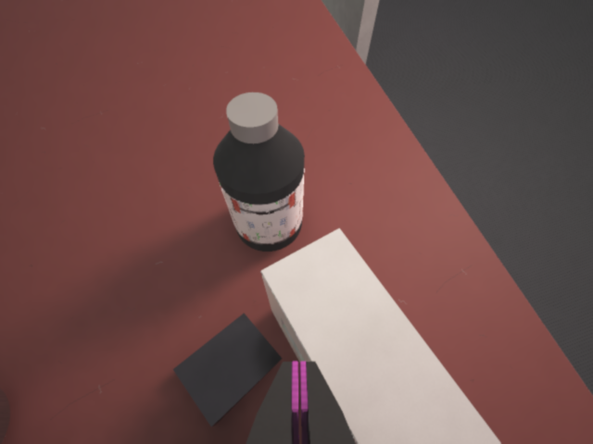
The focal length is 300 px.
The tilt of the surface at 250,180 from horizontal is 54 degrees.
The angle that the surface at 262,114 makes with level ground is 0 degrees.
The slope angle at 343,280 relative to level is 0 degrees.
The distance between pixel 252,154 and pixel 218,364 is 6.2 inches.
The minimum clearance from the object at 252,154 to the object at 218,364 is 2.3 inches.
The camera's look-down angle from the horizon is 61 degrees.
